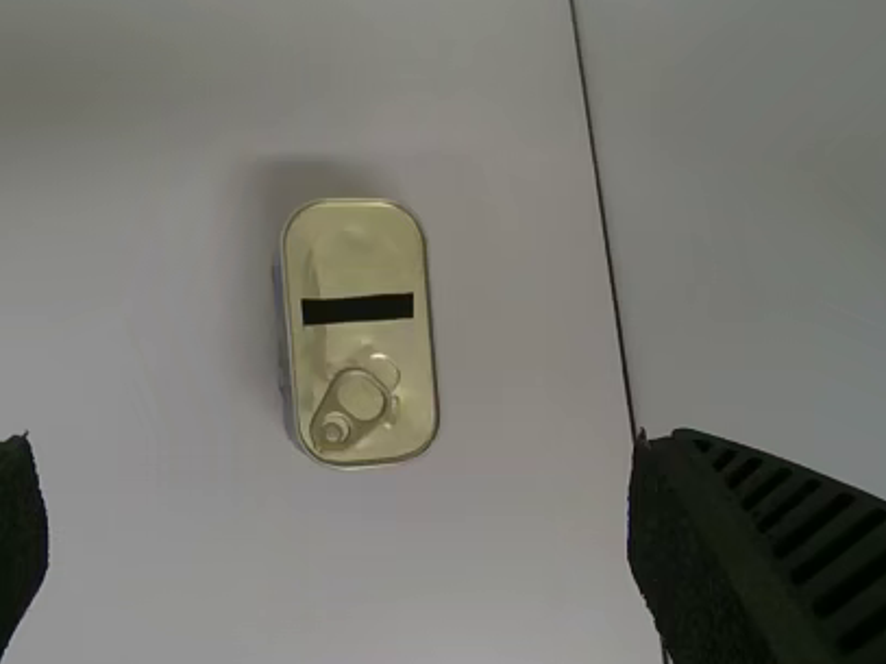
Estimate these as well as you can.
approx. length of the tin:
99 millimeters.
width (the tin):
57 millimeters.
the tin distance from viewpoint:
322 millimeters.
